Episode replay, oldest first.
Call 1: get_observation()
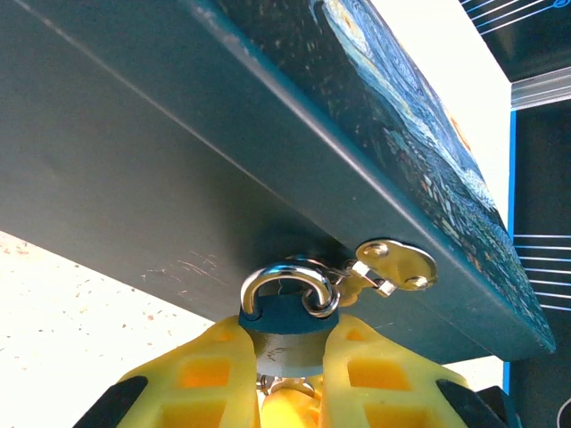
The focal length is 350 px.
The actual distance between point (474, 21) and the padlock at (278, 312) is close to 23 inches.
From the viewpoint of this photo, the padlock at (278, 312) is 3 inches away.
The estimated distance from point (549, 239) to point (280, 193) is 26 inches.
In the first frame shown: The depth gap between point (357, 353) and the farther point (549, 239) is 19 inches.
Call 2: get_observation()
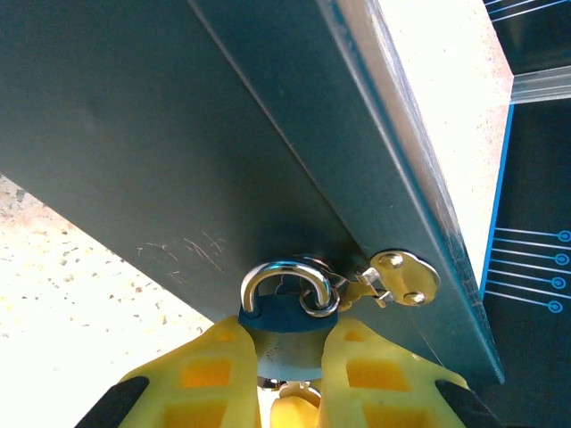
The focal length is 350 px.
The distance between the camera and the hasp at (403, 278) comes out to 3 inches.
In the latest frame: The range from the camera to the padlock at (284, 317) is 3 inches.
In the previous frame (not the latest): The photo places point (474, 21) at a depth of 19 inches.
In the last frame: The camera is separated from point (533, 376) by 21 inches.
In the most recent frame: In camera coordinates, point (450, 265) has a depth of 3 inches.
